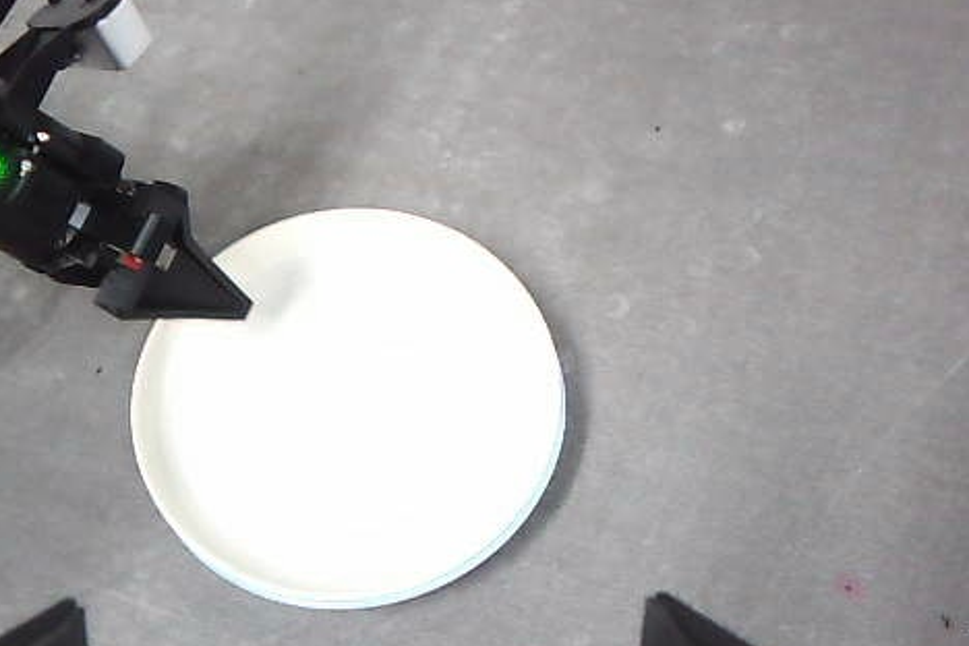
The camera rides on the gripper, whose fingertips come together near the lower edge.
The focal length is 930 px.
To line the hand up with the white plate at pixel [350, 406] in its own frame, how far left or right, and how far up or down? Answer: 0.007 meters to the left and 0.097 meters down
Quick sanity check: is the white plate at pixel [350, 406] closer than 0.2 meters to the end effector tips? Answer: No
